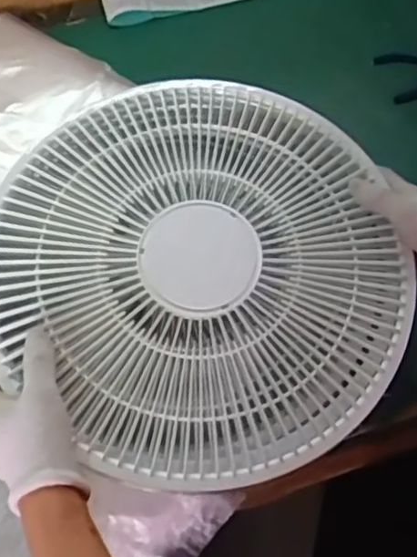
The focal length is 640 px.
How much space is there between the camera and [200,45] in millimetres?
852

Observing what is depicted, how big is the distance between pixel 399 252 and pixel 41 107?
0.466 meters

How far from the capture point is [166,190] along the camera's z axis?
0.545 m

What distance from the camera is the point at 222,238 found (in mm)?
522

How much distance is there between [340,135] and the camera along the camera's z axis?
559mm

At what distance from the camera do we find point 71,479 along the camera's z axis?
42.2 centimetres

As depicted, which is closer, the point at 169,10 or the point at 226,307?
the point at 226,307

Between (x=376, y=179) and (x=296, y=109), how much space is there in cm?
9.9

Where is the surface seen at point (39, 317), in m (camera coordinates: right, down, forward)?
(-0.128, 0.029, 0.495)

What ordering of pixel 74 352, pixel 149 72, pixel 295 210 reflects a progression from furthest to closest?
pixel 149 72
pixel 295 210
pixel 74 352

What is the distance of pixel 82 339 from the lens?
48.8 centimetres

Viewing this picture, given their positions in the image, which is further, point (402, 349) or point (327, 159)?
point (327, 159)

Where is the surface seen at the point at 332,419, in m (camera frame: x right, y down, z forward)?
(0.094, 0.106, 0.480)

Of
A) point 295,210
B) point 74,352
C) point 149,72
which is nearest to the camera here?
point 74,352

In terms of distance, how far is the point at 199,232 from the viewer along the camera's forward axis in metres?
0.526

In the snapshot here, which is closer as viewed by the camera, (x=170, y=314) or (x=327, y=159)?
(x=170, y=314)

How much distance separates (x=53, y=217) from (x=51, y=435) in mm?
183

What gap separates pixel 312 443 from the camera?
465mm

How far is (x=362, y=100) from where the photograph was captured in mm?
750

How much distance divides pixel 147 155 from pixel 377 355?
25.5cm

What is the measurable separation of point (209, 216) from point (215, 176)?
3.8 cm

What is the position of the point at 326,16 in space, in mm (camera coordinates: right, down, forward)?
(156, -345, 820)

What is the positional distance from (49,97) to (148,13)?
192mm
